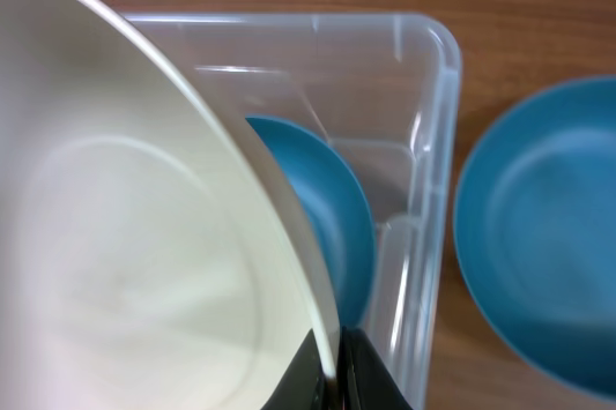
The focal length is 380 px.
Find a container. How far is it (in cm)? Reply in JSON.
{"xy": [353, 74], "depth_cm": 22.9}
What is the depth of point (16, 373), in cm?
15.1
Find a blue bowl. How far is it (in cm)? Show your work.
Pixel: (586, 207)
Edge pixels: (585, 80), (585, 389)
Size in pixels = 389 - 80 = 309 px
Physical size: about 21.1 cm
Depth = focal length * physical size / size in pixels = 380 * 21.1 / 309 = 25.9 cm
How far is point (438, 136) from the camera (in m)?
0.176
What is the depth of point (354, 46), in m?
0.205
